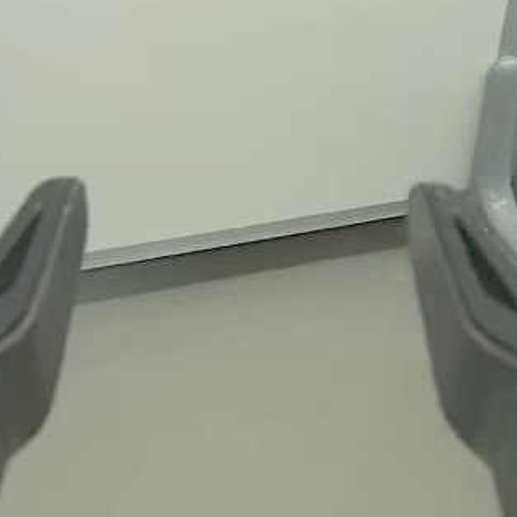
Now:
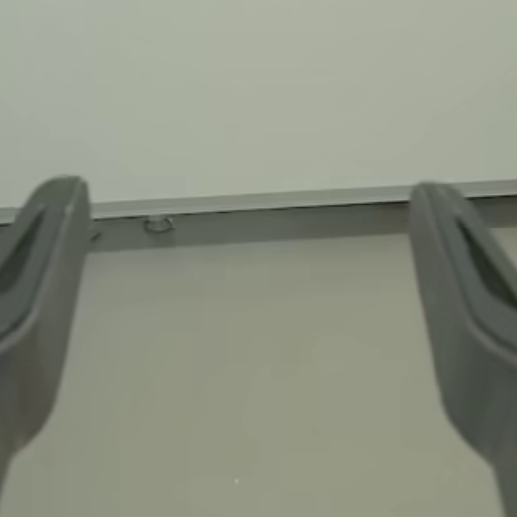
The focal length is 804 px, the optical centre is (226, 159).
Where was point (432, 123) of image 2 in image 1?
[222, 165]
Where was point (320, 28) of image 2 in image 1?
[86, 72]
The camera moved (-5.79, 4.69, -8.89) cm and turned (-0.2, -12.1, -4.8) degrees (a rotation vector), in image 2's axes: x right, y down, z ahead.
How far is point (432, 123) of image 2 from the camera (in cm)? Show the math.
In image 1: (222, 165)
Lens distortion: small
Corrected for the turn = (222, 165) rotated by (0.2, 12.1, 4.8) degrees = (394, 169)
Shift in y = 169 − 123 = 46 px
Pixels from centre = 169 − 159 = 10 px
Depth = (focal length × move down − pixels from centre × move ahead) ÷ shift = (804 × 4.69 − 10 × (-8.89)) ÷ 46 = (3770.76 − (-88.9)) ÷ 46 = 3859.66 ÷ 46 = 83.9 cm
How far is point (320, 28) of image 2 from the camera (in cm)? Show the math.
In image 1: (86, 72)
Lens distortion: small
Corrected for the turn = (86, 72) rotated by (0.2, 12.1, 4.8) degrees = (265, 66)
Shift in x = 265 − 320 = -55 px
Pixels from centre = 265 − 226 = 39 px
Depth = (focal length × move right − pixels from centre × move ahead) ÷ shift = (804 × (-5.79) − 39 × (-8.89)) ÷ (-55) = (-4655.16 − (-346.71)) ÷ (-55) = -4308.45 ÷ (-55) = 78.3 cm
